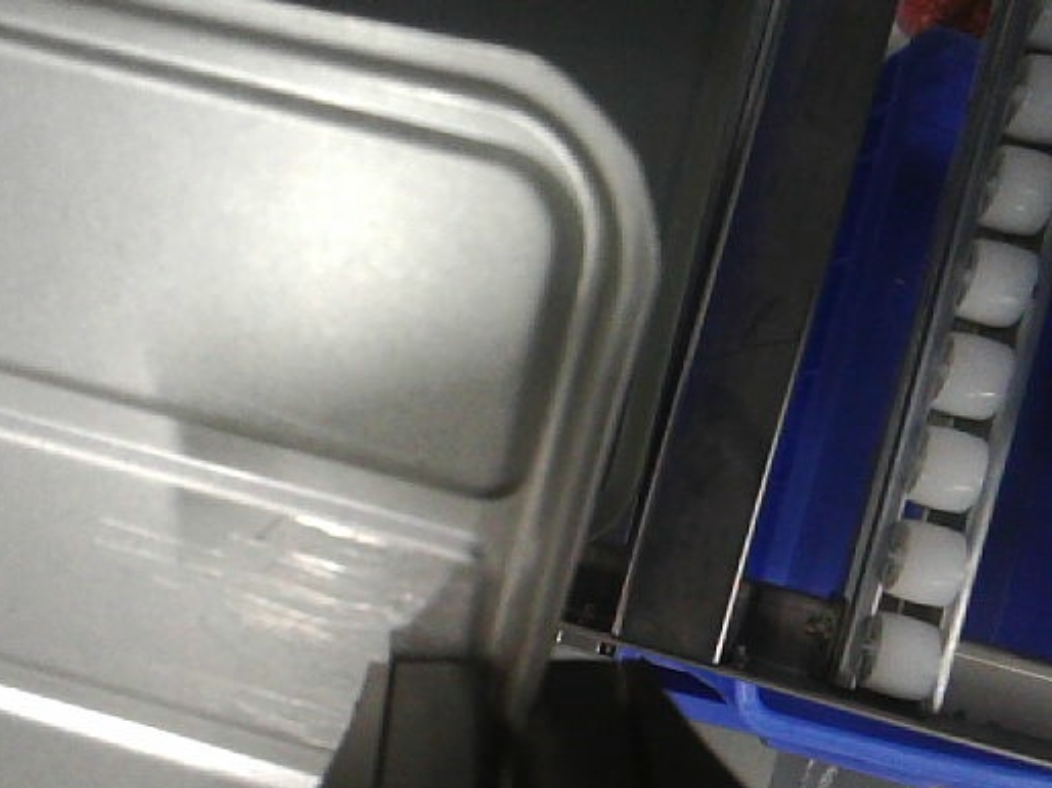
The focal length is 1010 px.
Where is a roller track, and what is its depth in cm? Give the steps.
Position in the image: (977, 348)
Edge pixels: (916, 327), (1031, 358)
Span in pixels = √((1031 − 916)² + (358 − 327)²) = 119 px
Real span ≈ 4.4 cm
Distance from the camera = focal length × real span / span in pixels = 1010 × 4.4 / 119 = 37.3 cm
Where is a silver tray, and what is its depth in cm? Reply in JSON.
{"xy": [191, 348], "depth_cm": 11.9}
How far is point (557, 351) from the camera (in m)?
0.11
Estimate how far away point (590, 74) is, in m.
0.33
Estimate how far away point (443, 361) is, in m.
0.11
